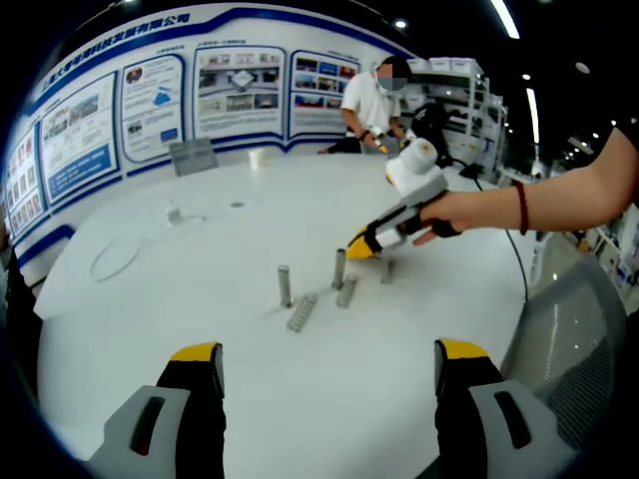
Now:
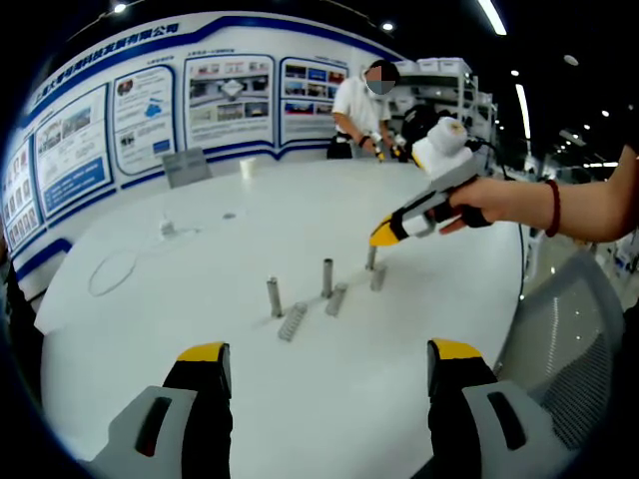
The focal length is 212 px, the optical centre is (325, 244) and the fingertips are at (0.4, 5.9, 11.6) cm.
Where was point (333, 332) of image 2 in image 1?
[343, 325]
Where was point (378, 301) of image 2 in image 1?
[389, 295]
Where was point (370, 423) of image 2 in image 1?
[377, 420]
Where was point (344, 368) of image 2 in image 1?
[354, 362]
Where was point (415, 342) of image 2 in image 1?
[425, 338]
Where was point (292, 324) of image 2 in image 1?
[302, 315]
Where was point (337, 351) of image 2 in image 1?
[347, 344]
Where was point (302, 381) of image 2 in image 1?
[310, 374]
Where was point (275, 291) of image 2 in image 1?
[285, 280]
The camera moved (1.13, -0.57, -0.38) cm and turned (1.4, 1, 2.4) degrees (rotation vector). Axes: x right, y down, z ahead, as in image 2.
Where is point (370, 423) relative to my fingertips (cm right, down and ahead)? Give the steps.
Same point in image 1: (377, 420)
Lens distortion: too large to triangulate
Depth by eye ≈ 13.7 cm
Right of the camera ≈ 4.1 cm
Down from the camera ≈ 16.1 cm
Offset = (right, down, depth) − fingertips = (4.1, 16.1, 13.7) − (0.4, 5.9, 11.6) = (3.7, 10.2, 2.1) cm
Would the fingertips close on that exact spot? no
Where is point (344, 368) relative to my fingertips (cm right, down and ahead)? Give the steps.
Same point in image 1: (354, 362)
Lens distortion: too large to triangulate
Depth by eye ≈ 19.2 cm
Right of the camera ≈ 2.1 cm
Down from the camera ≈ 12.8 cm
Offset = (right, down, depth) − fingertips = (2.1, 12.8, 19.2) − (0.4, 5.9, 11.6) = (1.7, 6.9, 7.6) cm
Would the fingertips close on that exact spot? no
